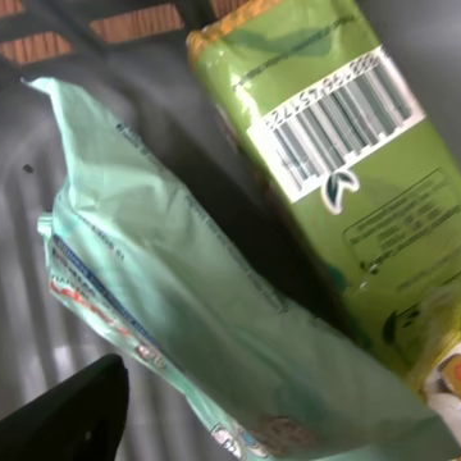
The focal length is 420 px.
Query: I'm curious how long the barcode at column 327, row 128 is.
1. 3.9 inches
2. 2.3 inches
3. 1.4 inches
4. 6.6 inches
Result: 3
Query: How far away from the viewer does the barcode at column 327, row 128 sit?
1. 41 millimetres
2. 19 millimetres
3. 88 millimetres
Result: 3
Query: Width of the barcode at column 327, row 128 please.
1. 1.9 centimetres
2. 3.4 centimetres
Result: 1
